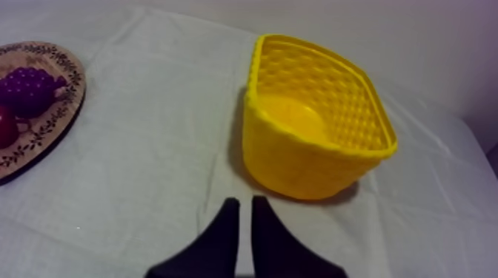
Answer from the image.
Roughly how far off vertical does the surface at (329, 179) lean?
8°.
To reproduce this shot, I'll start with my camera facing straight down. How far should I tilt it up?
46°.
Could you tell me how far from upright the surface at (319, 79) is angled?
9°.
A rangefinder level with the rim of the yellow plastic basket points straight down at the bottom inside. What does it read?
4.1 inches.
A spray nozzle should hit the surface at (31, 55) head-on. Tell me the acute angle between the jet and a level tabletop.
80°.
